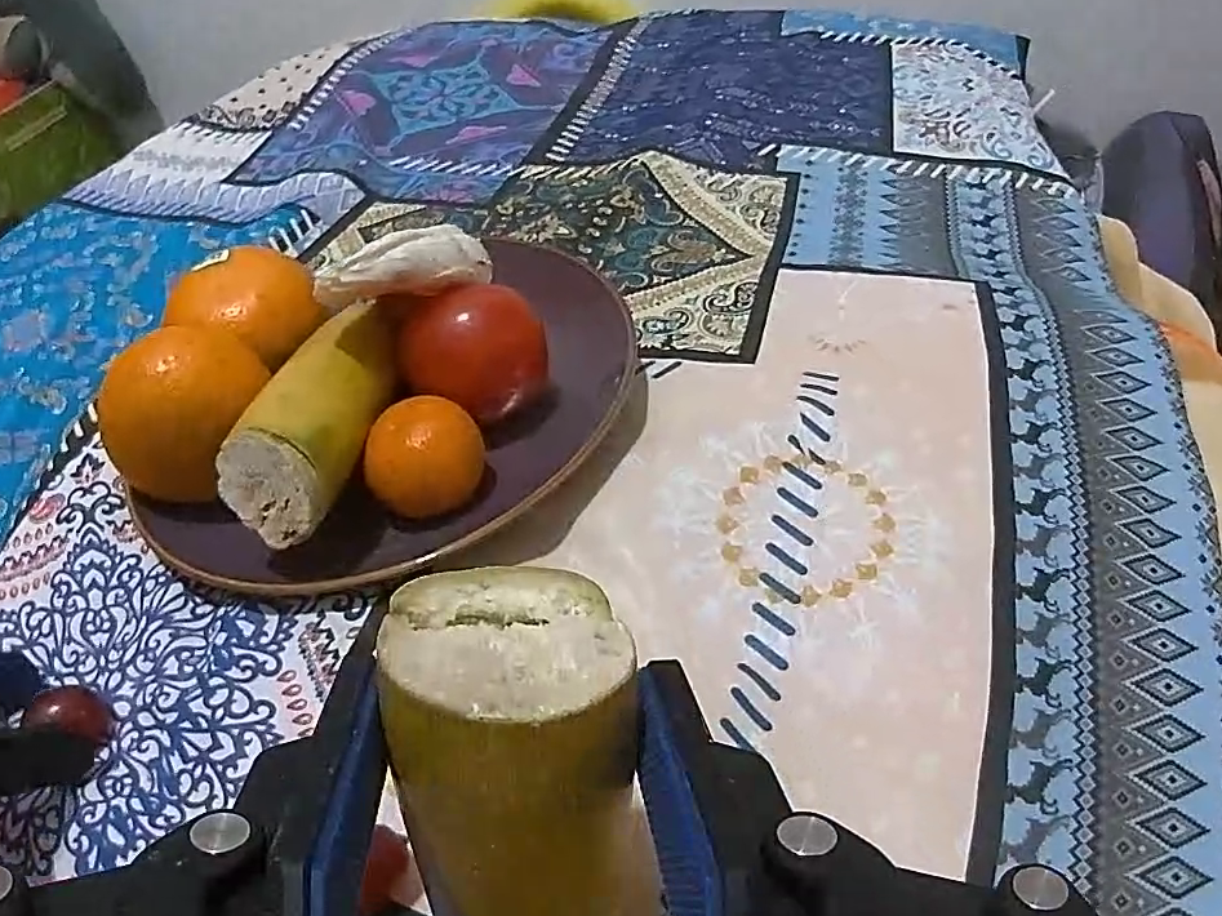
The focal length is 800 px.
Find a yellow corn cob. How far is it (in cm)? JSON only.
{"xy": [287, 461], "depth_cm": 20.6}
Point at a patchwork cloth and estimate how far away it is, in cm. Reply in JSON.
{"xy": [903, 496], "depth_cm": 22.5}
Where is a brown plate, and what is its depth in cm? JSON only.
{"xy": [359, 548], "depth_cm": 23.8}
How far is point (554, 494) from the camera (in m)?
0.249
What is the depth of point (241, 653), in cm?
22.1
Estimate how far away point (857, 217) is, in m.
0.368
